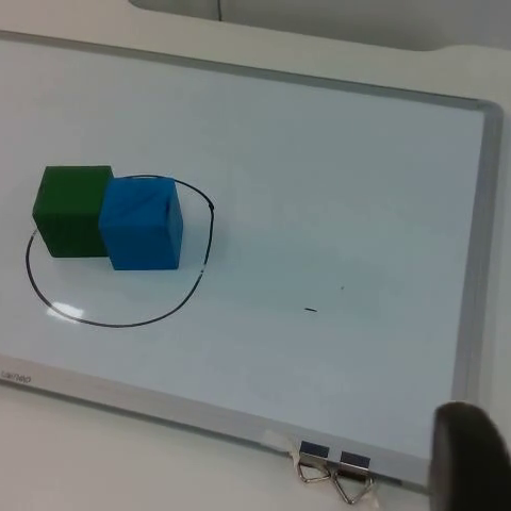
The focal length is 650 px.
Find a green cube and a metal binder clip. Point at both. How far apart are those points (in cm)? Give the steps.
Green cube: pixel (68, 201), depth: about 45.9 cm
Metal binder clip: pixel (355, 465), depth: about 37.9 cm
Difference in the image plane: about 25.2 cm
Depth difference = 45.9 - 37.9 = 8.0 cm
Straight-line distance = sqrt(difference in the image plane^2 + depth difference^2) = sqrt(25.2^2 + 8.0^2) = 26.4 cm
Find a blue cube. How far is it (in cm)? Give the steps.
Pixel: (139, 220)
Edges: (141, 178), (141, 269)
Apparent size = 269 - 178 = 91 px
Actual size: about 6.7 cm
Depth = focal length * actual size / apparent size = 650 * 6.7 / 91 = 47.9 cm
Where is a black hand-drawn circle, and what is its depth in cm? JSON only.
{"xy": [211, 204], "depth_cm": 52.9}
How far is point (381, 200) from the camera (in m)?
0.530
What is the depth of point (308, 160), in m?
0.564
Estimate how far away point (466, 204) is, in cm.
52.6
